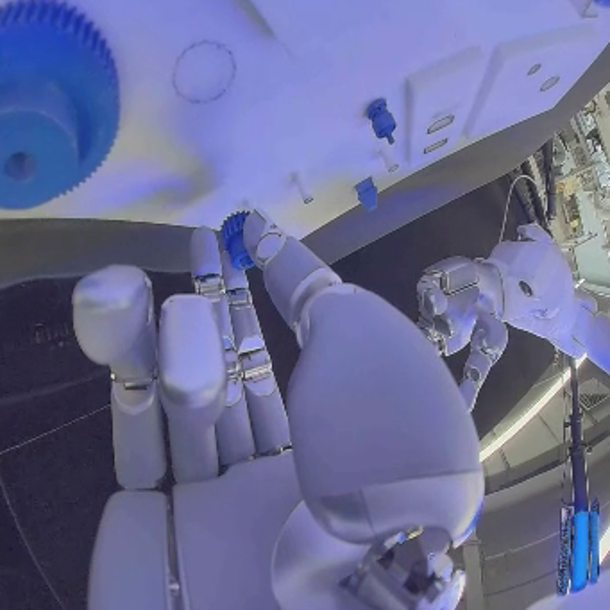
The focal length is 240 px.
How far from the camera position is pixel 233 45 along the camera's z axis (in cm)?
6.2

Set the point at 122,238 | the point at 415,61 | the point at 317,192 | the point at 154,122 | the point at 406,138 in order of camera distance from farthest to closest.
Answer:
1. the point at 317,192
2. the point at 406,138
3. the point at 122,238
4. the point at 415,61
5. the point at 154,122

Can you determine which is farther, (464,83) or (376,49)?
(464,83)

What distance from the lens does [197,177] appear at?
119 millimetres

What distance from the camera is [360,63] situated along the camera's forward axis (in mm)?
89

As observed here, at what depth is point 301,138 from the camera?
0.425 ft

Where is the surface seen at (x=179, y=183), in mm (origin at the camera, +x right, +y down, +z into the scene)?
(-68, -54, 115)

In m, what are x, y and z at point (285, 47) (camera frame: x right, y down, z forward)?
(-0.007, -0.076, 0.070)

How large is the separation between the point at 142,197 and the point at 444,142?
238 millimetres

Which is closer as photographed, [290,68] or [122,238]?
[290,68]

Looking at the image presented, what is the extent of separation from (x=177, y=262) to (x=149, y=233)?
72 millimetres

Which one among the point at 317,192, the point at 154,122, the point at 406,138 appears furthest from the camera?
the point at 317,192

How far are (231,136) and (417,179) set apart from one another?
0.273 m

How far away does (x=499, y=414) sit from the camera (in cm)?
106.9

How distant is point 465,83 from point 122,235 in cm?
23.4

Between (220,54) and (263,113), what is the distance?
0.124 ft

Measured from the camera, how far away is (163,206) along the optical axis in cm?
12.6

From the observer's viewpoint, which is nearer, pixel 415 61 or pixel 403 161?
pixel 415 61

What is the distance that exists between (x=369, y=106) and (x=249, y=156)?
0.245 ft

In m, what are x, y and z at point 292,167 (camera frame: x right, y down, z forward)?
(-0.008, -0.076, 0.155)

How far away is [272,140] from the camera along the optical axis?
0.395ft

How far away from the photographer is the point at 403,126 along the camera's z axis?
0.153 meters

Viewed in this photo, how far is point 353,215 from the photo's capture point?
13.19 inches
